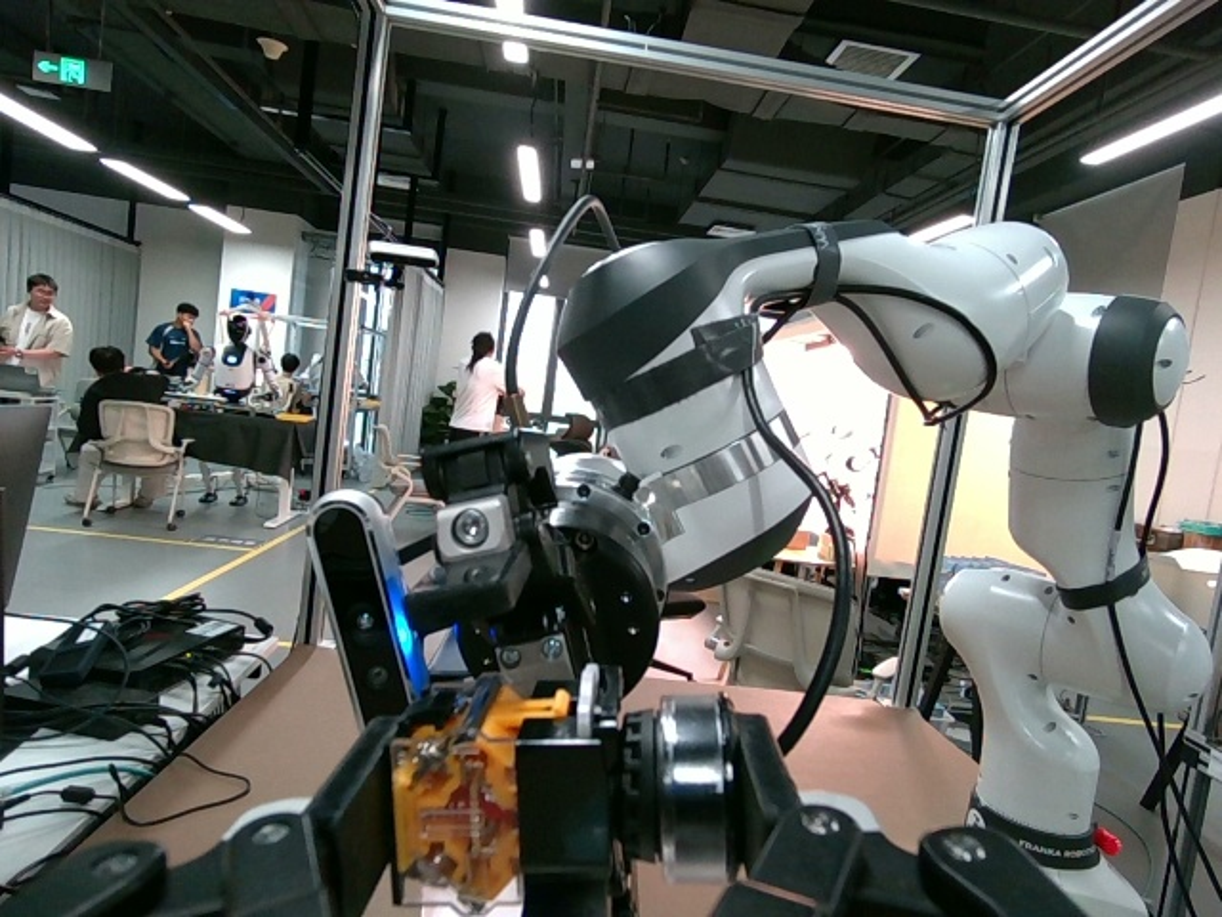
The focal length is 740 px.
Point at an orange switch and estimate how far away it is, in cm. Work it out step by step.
Location: (468, 789)
Endpoints: (391, 757), (516, 797)
Span in pixels = sqrt((516 - 391)^2 + (797 - 757)^2) = 131 px
Actual span ≈ 2.5 cm
Depth = focal length * actual span / span in pixels = 740 * 2.5 / 131 = 14.1 cm
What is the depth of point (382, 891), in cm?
59.9
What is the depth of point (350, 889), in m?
0.122
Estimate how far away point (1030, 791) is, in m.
0.770
